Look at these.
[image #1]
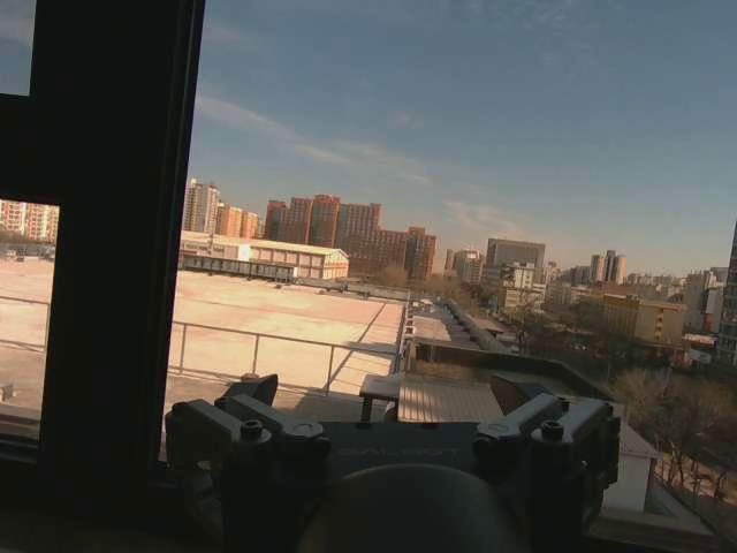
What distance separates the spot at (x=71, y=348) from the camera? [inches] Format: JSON {"estimate_in": 22}
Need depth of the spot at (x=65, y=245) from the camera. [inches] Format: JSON {"estimate_in": 21}
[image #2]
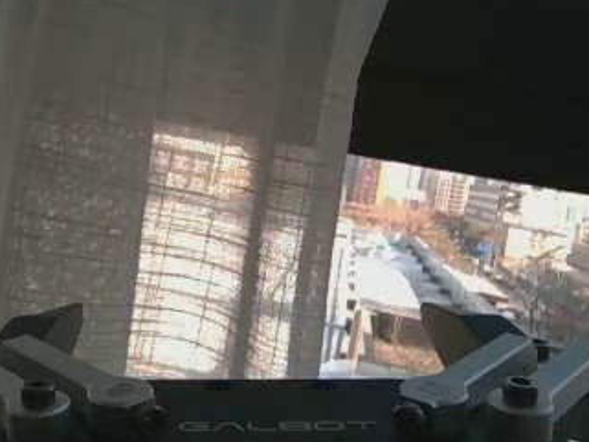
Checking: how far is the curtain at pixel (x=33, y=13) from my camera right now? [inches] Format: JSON {"estimate_in": 14}
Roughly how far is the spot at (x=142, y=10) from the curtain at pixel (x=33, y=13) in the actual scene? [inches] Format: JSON {"estimate_in": 2}
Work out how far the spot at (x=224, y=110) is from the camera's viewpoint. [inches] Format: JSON {"estimate_in": 15}
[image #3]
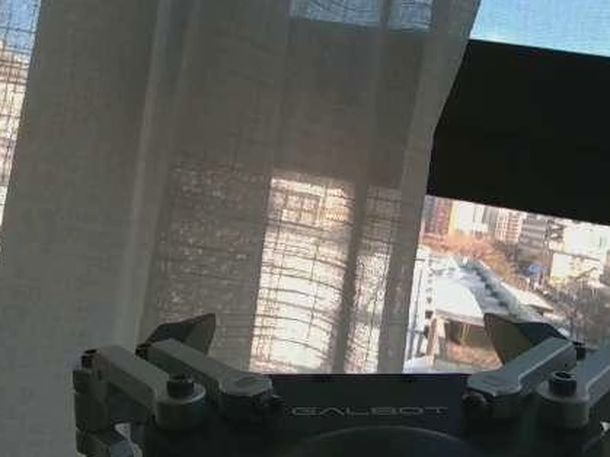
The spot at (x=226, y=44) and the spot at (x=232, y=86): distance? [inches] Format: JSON {"estimate_in": 1}
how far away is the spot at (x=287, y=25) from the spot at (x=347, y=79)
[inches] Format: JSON {"estimate_in": 2}
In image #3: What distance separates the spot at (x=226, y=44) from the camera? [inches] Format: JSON {"estimate_in": 15}
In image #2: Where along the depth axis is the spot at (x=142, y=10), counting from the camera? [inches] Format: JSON {"estimate_in": 14}
